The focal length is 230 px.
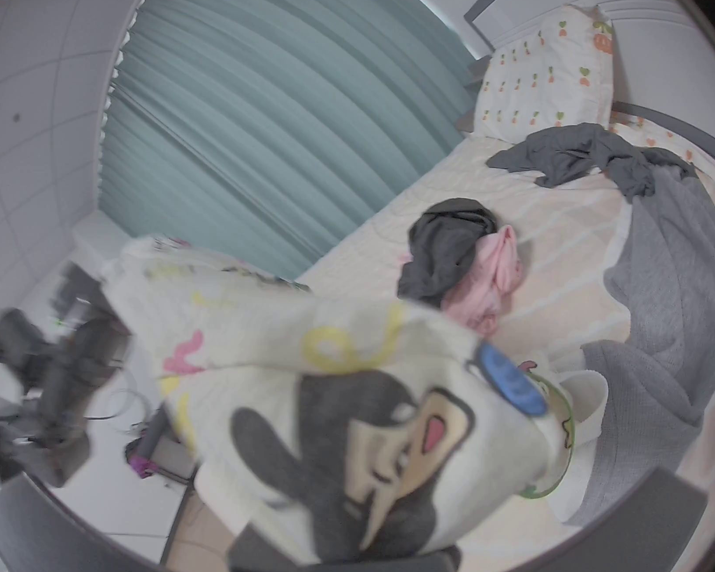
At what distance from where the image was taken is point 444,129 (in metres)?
1.184

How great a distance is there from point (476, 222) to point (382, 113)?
1.133 m

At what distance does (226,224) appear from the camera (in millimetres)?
1738

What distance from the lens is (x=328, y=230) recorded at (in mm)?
1679

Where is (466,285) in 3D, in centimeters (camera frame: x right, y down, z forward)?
(17.4, -0.2, 34.8)

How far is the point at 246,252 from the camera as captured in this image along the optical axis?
6.314 feet

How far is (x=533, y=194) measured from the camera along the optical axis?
0.418 meters

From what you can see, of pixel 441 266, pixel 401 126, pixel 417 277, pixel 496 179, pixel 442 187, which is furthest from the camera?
pixel 401 126

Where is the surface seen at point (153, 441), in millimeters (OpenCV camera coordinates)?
(-1968, 1520, 1401)

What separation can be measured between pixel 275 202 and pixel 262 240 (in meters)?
0.393

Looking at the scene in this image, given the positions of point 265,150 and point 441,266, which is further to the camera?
point 265,150

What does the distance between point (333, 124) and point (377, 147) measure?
0.294 metres

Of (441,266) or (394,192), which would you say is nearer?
(441,266)

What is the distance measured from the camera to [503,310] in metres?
0.340

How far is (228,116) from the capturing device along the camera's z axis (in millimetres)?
1162

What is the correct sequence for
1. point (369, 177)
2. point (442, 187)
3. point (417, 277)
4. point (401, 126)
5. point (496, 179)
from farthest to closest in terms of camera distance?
point (369, 177) > point (401, 126) > point (442, 187) > point (496, 179) > point (417, 277)

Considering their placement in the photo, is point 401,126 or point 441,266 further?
point 401,126

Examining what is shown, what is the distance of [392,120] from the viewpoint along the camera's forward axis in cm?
114.4

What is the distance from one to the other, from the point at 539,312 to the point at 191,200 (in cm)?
228.6

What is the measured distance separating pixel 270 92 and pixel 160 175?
128.0 cm

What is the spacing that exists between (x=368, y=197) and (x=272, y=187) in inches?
26.88

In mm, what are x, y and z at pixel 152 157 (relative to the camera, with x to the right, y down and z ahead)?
(-1729, -1143, 1340)

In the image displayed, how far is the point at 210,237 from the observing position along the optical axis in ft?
6.104
